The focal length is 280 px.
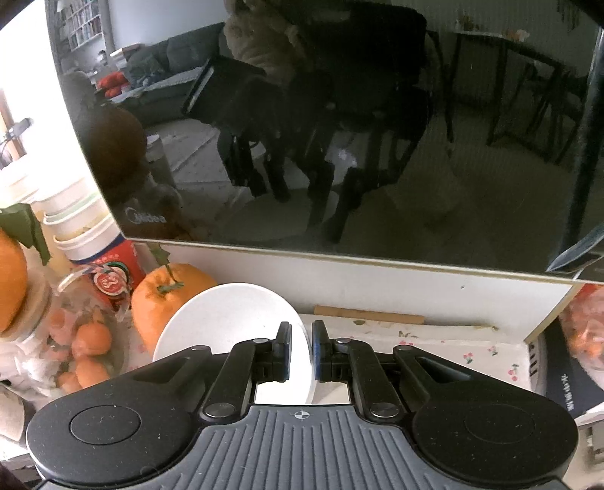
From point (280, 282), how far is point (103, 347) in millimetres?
208

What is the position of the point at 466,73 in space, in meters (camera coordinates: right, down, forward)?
(0.074, -0.084, 0.090)

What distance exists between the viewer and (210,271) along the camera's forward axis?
0.962 ft

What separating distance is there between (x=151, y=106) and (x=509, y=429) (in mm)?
202

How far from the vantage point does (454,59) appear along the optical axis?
0.287 ft

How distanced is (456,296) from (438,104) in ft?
0.670

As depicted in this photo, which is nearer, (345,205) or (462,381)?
(462,381)

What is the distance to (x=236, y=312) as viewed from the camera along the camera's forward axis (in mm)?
173

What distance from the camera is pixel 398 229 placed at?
16.1cm

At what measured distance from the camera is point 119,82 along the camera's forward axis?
0.115m

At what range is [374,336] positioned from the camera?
26.6 cm

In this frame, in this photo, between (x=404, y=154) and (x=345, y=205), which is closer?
(x=404, y=154)

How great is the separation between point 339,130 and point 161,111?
10.0 centimetres

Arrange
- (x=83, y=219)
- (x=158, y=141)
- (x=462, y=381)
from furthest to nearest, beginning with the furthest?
(x=83, y=219) > (x=158, y=141) > (x=462, y=381)

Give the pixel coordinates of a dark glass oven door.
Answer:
(340, 143)

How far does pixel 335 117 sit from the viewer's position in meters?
0.122

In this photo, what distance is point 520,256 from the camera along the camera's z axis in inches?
5.85

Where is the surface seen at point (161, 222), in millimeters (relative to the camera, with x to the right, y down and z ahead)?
(-105, -29, 190)
